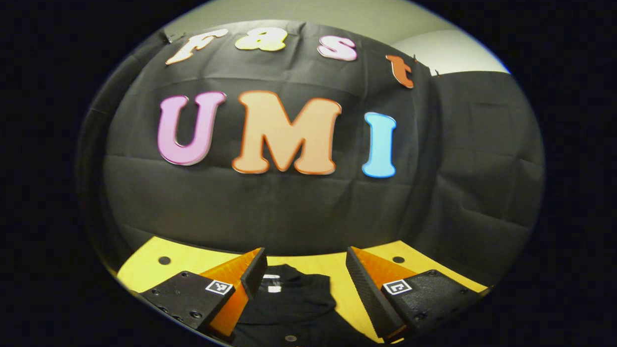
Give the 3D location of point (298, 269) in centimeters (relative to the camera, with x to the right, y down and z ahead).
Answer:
(-3.4, 35.4, 42.7)

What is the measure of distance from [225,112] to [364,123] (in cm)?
51.4

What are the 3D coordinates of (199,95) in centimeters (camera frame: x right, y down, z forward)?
(-40.9, -33.6, 42.0)

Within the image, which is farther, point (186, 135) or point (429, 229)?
point (429, 229)

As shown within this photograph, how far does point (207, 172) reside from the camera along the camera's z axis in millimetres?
455

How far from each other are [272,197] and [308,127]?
11.65 inches

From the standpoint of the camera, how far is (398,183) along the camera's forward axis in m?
0.620

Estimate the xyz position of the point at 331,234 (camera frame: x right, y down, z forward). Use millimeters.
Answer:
(91, 268, 567)

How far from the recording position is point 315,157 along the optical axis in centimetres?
52.8

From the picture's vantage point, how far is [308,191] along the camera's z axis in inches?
21.05

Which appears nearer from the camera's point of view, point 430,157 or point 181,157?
point 181,157

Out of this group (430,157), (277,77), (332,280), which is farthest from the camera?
(430,157)

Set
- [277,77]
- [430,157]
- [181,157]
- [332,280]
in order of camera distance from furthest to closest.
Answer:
[430,157] > [277,77] > [181,157] > [332,280]

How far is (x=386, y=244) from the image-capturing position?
0.609 metres

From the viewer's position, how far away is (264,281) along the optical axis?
333 mm

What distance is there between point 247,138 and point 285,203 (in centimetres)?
27.8

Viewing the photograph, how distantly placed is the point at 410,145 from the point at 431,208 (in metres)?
0.347

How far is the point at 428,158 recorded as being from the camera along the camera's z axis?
0.588 meters

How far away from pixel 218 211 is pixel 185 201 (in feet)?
0.461

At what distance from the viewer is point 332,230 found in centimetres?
56.7

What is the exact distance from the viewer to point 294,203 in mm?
531

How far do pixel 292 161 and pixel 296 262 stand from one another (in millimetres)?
400

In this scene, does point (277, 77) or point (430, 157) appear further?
point (430, 157)
